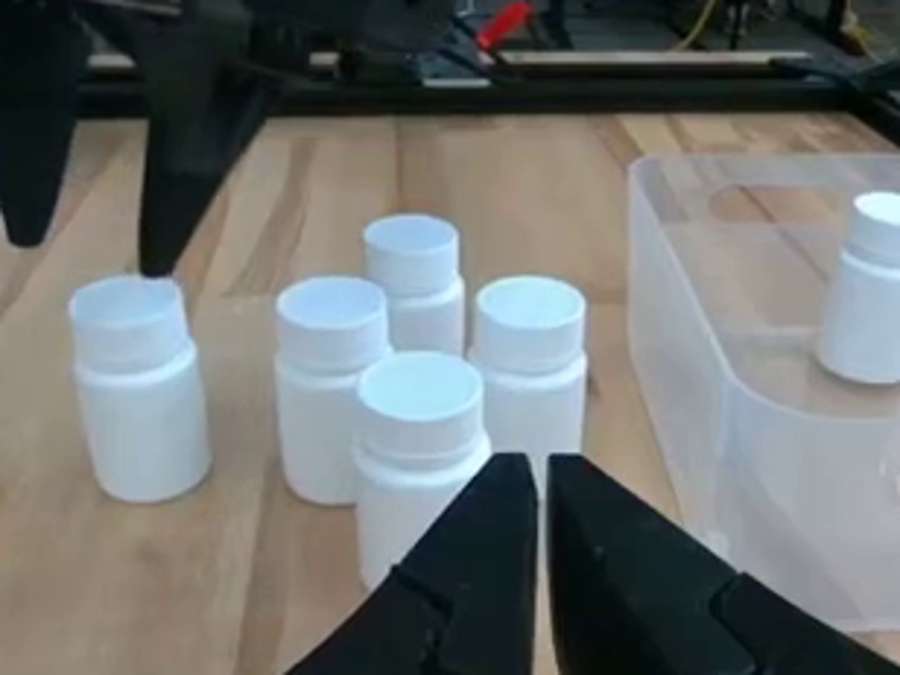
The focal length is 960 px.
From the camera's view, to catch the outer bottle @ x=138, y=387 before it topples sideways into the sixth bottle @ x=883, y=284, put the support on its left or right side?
Right.
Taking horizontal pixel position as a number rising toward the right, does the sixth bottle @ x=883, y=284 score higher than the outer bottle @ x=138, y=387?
Yes.
